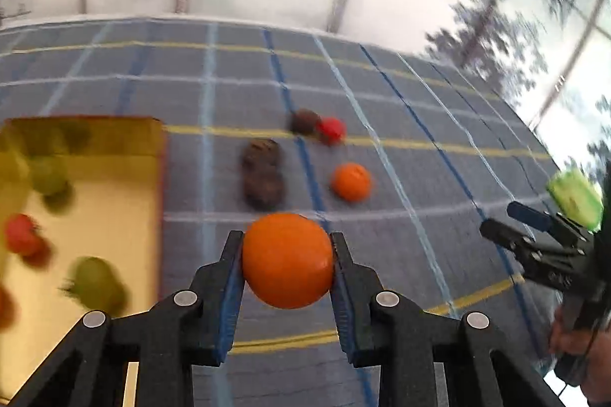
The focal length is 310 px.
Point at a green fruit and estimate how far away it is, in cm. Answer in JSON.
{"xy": [48, 175], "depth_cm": 20.4}
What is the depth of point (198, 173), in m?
0.28
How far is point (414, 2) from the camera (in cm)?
83.2
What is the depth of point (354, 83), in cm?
48.1
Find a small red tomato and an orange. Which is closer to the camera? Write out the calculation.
Small red tomato: at (331, 130), depth ≈ 33.5 cm
Orange: at (287, 253), depth ≈ 9.3 cm
Compare the depths: 9.3 < 33.5
Closer: orange
